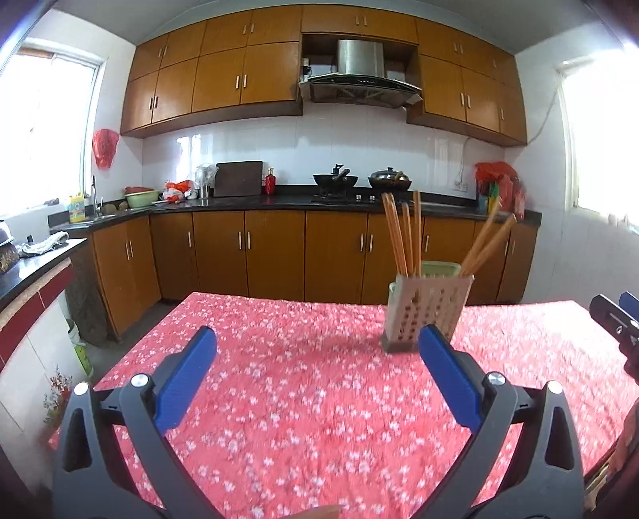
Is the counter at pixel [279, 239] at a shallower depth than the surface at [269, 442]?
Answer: Nope.
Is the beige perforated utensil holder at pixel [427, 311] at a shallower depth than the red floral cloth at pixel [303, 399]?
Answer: Nope.
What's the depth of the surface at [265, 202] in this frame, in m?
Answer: Around 1.519m.
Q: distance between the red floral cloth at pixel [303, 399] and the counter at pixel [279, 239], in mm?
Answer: Around 1249mm.
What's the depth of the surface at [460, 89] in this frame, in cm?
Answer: Around 129.9cm.
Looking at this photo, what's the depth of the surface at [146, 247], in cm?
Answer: Around 141.9cm.
